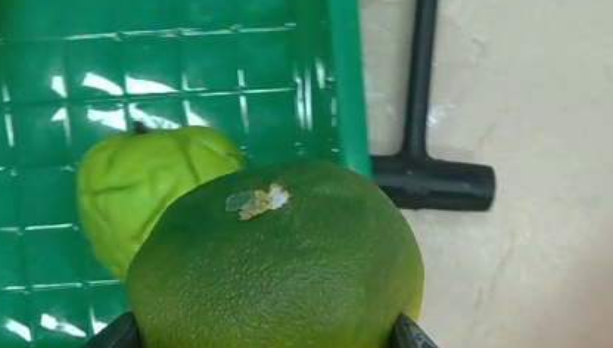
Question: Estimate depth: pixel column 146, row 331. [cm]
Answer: I'd say 12.5 cm.

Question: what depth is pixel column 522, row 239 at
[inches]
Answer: Estimated at 11.8 in.

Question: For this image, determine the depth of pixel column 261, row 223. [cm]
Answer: Approximately 12.6 cm.

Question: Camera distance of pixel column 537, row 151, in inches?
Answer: Maybe 11.9 in.

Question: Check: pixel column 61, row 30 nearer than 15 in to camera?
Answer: Yes

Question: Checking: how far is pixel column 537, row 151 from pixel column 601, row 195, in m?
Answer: About 0.039 m, straight-line.

